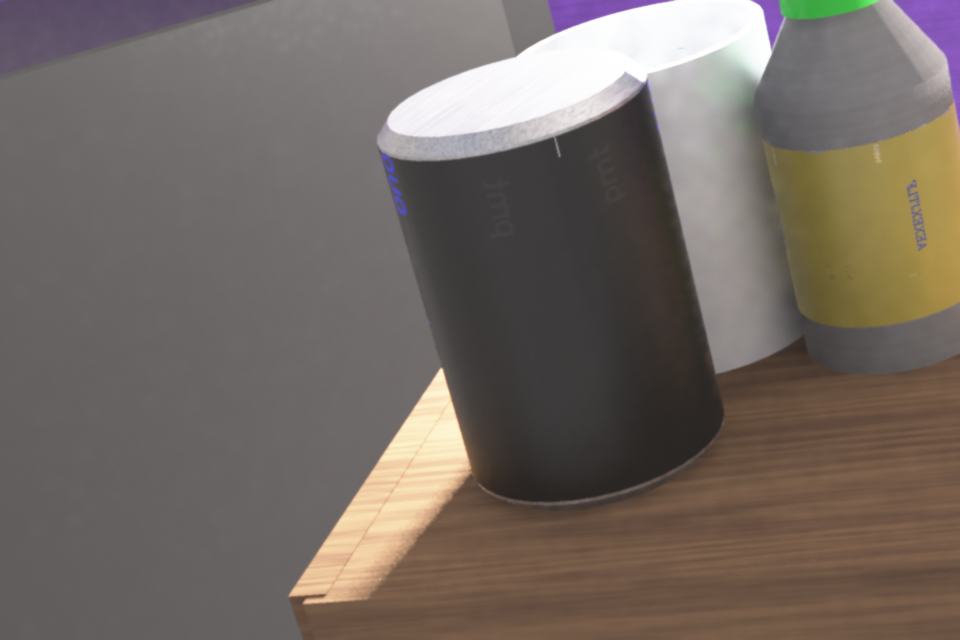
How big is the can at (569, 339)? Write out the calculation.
Physical size ~ 12.6 cm
Opposite edges: (500, 62), (610, 503)
Size in pixels = sqrt((610 - 500)**2 + (503 - 62)**2) = 455 px
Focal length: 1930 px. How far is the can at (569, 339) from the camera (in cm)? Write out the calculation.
Distance from the camera = focal length * physical size / size in pixels = 1930 * 12.6 / 455 = 53.4 cm
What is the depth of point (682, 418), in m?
0.52
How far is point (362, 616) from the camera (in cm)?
51.1
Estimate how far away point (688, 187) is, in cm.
56.0
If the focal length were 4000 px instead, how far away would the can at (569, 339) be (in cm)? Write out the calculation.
Distance from the camera = focal length * physical size / size in pixels = 4000 * 12.6 / 455 = 110.8 cm
